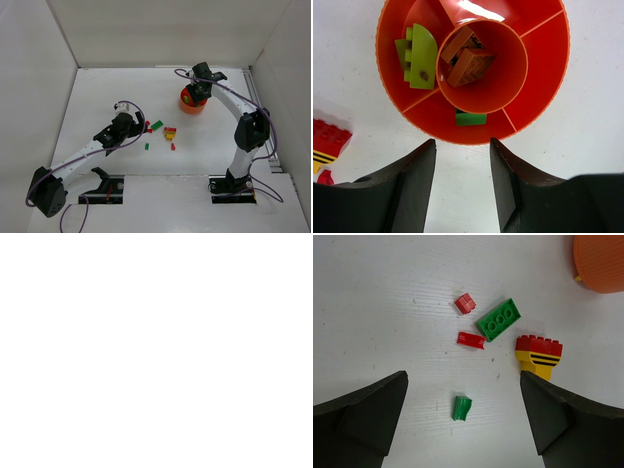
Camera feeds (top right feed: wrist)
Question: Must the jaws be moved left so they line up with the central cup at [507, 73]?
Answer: no

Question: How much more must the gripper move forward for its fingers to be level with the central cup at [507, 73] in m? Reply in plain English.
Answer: The central cup at [507, 73] is 0.049 m ahead.

